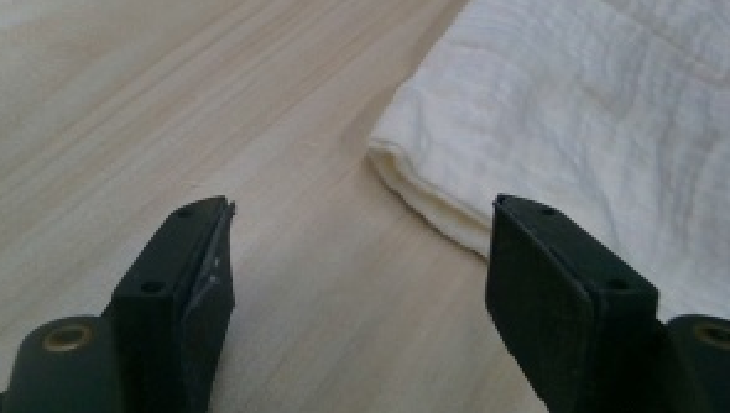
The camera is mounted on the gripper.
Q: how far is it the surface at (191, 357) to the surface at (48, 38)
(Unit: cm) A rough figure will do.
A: 11 centimetres
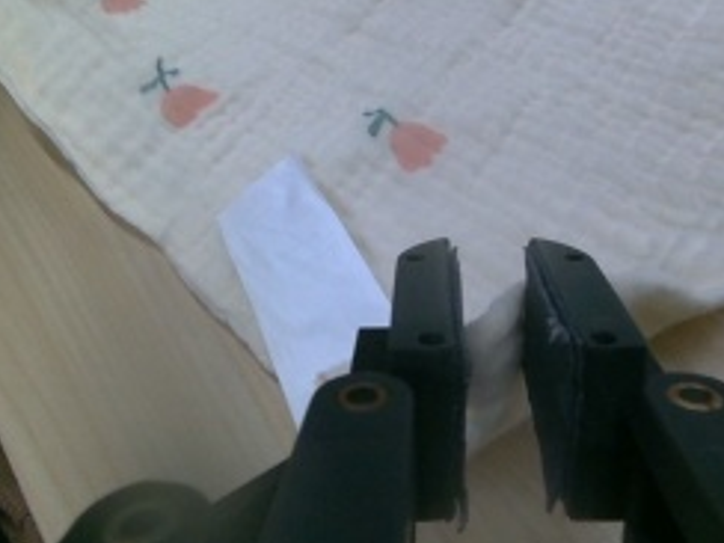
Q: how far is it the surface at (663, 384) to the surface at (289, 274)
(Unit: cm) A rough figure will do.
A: 11 centimetres
